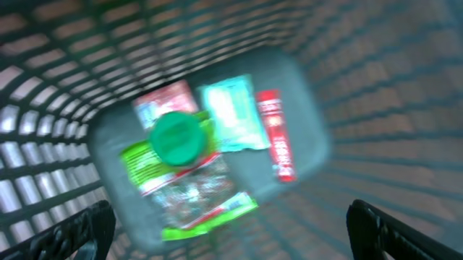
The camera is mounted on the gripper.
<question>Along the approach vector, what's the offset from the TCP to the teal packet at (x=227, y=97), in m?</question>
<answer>Close to 0.275 m.</answer>
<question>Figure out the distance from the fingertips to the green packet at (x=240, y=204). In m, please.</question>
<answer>My estimate: 0.281 m.</answer>
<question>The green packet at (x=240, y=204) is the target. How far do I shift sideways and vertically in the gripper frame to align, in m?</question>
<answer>Go 0.013 m right and 0.192 m down.</answer>
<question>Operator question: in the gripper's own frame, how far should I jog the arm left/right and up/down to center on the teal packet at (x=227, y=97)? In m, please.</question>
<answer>Move the gripper 0.007 m left and 0.040 m down.</answer>
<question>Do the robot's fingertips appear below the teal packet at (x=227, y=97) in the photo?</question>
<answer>Yes.</answer>
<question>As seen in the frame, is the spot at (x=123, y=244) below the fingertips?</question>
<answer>Yes.</answer>
